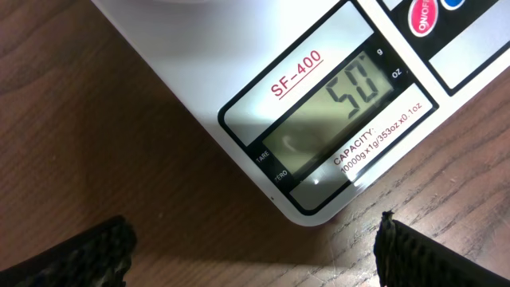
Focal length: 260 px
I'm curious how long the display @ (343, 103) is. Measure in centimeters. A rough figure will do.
5 cm
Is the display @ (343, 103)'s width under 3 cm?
Yes
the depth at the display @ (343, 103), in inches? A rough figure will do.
4 in
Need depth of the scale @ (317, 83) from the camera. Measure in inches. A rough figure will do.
4 in
